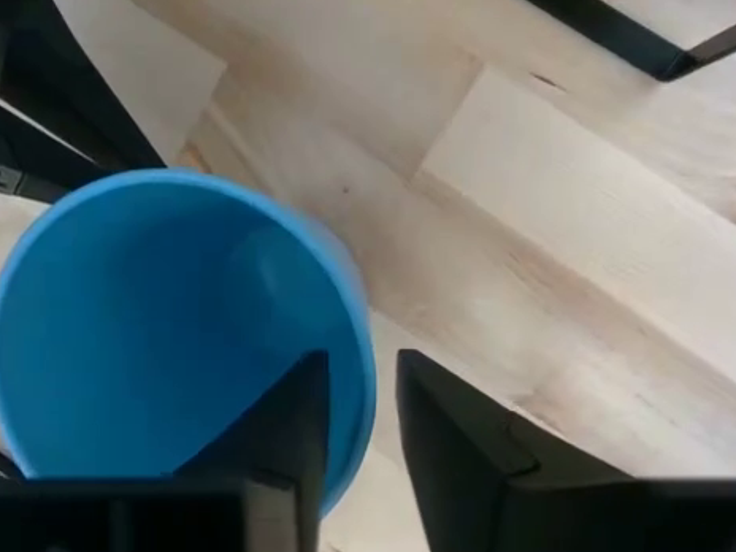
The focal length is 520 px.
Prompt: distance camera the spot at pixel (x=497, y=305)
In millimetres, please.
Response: Approximately 185 millimetres.

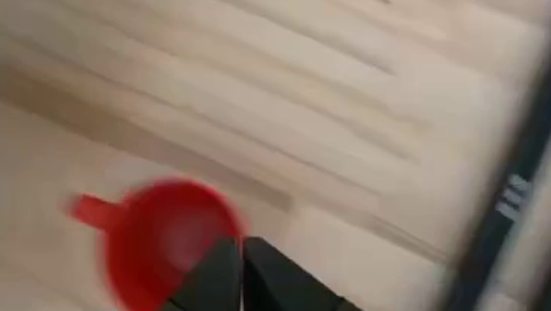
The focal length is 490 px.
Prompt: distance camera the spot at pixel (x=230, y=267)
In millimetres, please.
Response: Approximately 87 millimetres.

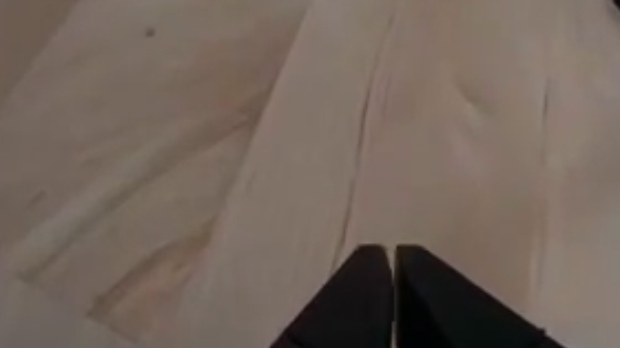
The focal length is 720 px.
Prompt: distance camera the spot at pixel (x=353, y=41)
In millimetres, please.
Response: Approximately 201 millimetres.

